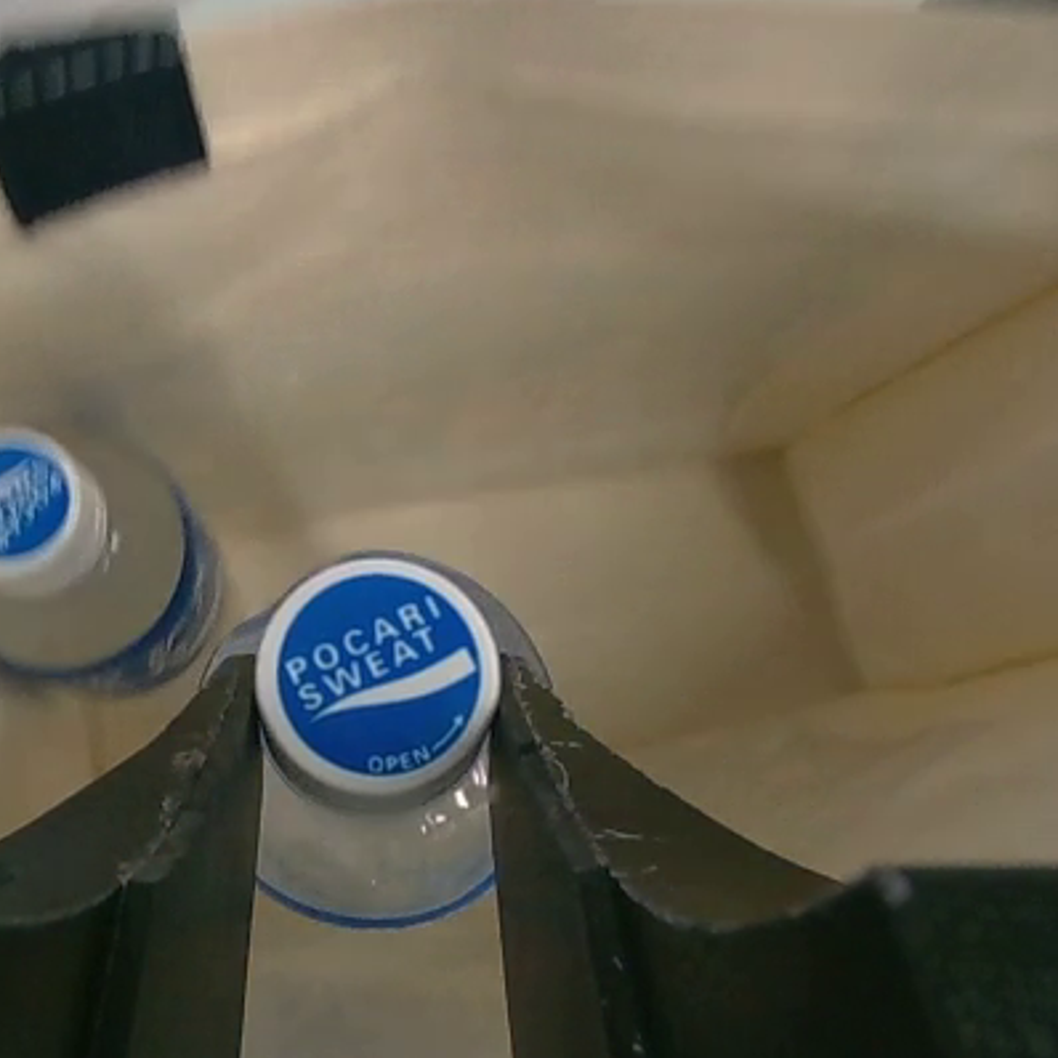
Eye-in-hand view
Width-wise, the cap at 378,663 comes in at 30mm.
In this image, the depth of the canvas bag is roughly 305mm.
